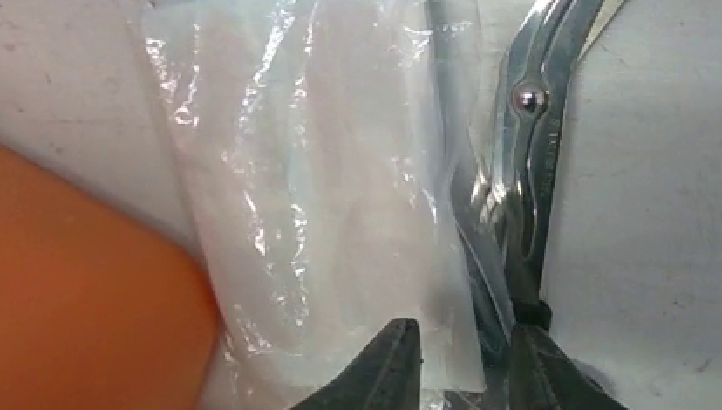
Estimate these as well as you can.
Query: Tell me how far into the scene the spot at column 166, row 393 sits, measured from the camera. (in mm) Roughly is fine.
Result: About 175 millimetres from the camera.
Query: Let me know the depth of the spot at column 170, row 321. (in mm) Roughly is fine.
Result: It's about 173 millimetres away.
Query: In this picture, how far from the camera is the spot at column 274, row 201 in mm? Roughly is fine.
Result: Somewhere near 170 millimetres.
